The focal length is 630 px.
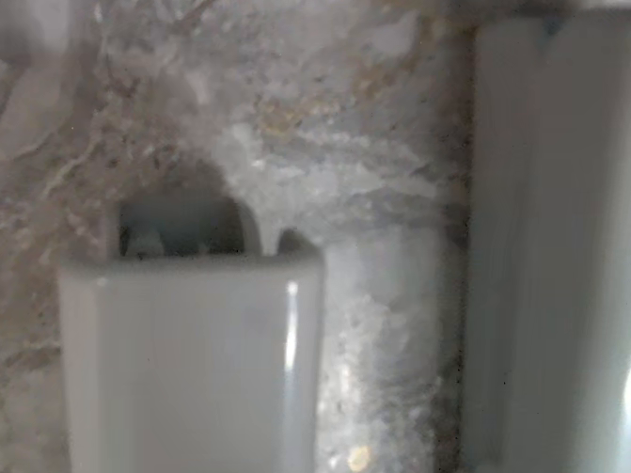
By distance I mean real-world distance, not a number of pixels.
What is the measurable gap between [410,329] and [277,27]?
0.050m

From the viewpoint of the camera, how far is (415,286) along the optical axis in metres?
0.106

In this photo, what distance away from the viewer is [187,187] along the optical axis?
0.299 ft

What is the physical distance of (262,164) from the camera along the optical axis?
0.308 feet

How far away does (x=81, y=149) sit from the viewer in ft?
0.279

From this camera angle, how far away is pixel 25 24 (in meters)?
0.079

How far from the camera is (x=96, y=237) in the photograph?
88mm

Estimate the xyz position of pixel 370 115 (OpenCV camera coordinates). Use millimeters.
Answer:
(7, -17, 97)

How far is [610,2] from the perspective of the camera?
4.12 inches

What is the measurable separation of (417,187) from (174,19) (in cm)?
4.4

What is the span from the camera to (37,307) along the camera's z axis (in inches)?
3.45

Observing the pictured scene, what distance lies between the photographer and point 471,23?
9.9cm

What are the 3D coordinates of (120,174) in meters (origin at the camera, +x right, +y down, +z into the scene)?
(-0.028, -0.008, 0.087)

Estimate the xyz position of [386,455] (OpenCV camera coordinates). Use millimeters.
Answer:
(11, 35, 112)
